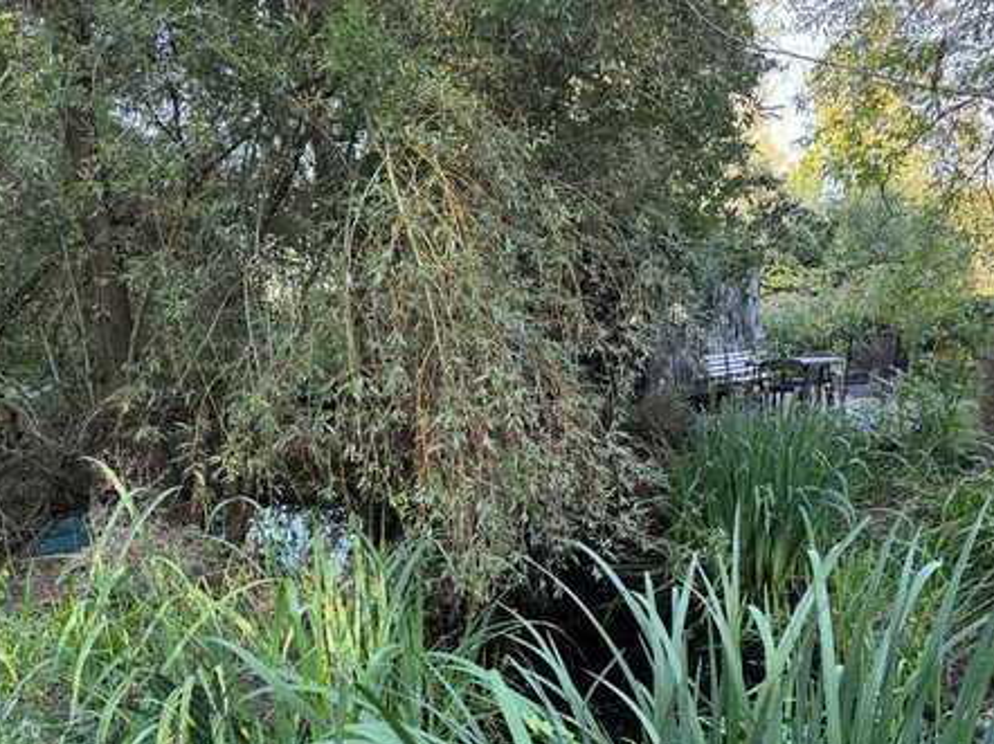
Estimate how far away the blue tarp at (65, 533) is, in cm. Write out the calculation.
Edges: (34, 544), (90, 535)
Actual size ≈ 22.4 cm
Apparent size = √((90 - 34)² + (544 - 535)²) = 57 px
Focal length ≈ 870 px
Depth = focal length · actual size / apparent size = 870 · 22.4 / 57 = 341.9 cm
